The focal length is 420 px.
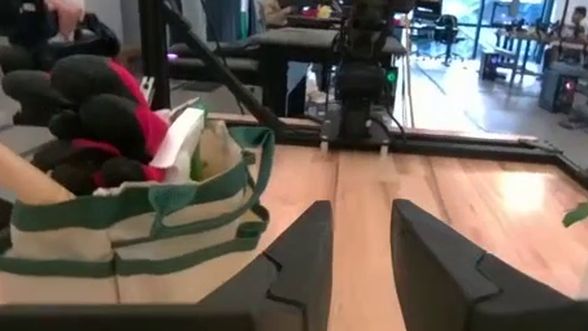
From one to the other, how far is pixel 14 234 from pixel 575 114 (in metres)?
5.356

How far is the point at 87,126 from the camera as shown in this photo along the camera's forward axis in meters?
0.242

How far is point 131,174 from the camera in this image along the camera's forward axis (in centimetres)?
25.2

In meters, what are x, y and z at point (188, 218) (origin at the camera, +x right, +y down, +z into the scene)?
(-0.063, 0.032, 0.263)

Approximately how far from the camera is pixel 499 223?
1.698ft

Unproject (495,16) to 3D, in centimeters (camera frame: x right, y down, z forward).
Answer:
(249.7, -185.0, 495.4)

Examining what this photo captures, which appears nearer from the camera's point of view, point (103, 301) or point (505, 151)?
point (103, 301)

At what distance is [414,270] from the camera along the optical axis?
8.6 centimetres

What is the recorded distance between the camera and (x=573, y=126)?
421.8cm

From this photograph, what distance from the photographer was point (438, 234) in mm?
82

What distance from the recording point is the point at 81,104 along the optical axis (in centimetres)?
24.2

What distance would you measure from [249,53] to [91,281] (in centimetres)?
115.0

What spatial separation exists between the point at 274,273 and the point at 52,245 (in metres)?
0.221

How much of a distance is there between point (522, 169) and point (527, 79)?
5.199m

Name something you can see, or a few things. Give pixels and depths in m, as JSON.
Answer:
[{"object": "white nozzle", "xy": [179, 136], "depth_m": 0.302}]

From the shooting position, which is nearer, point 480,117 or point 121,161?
point 121,161

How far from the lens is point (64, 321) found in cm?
3.7

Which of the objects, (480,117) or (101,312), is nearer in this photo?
(101,312)
